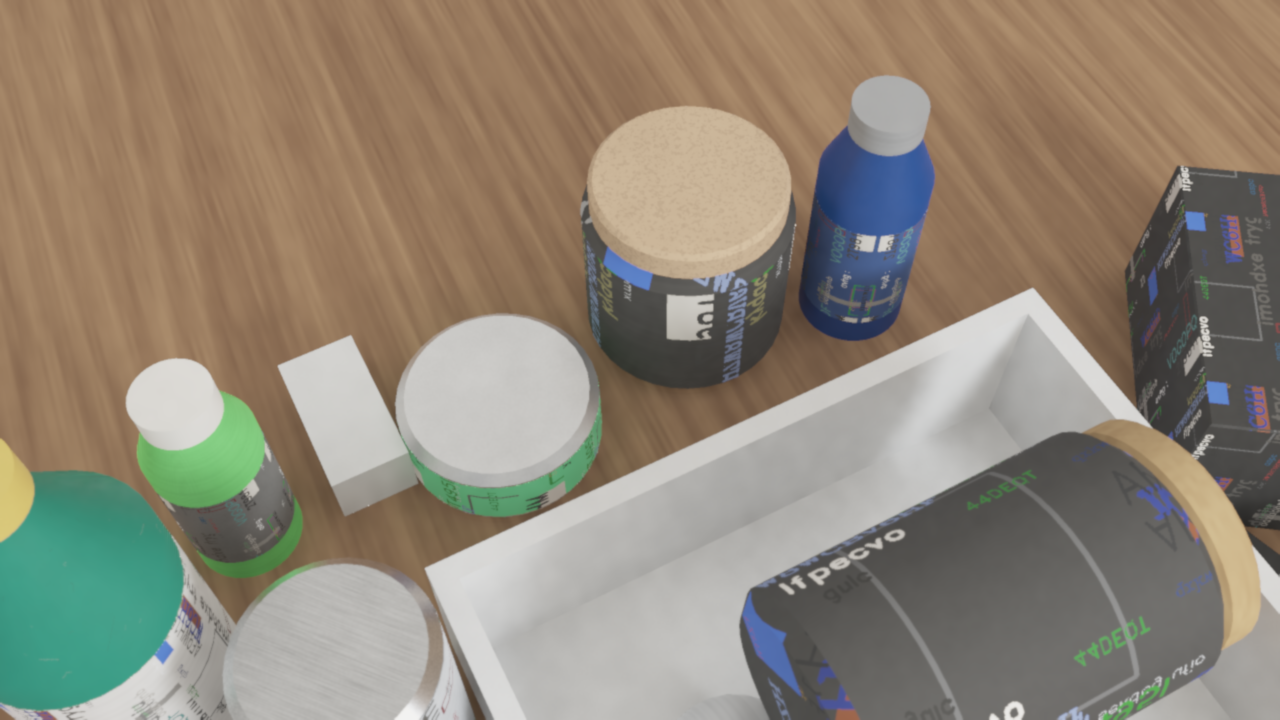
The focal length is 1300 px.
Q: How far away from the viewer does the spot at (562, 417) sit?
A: 533 mm
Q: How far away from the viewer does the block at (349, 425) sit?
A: 541 mm
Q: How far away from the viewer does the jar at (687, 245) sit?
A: 505 mm
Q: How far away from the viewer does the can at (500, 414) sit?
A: 534 mm
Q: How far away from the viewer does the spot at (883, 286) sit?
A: 561 mm
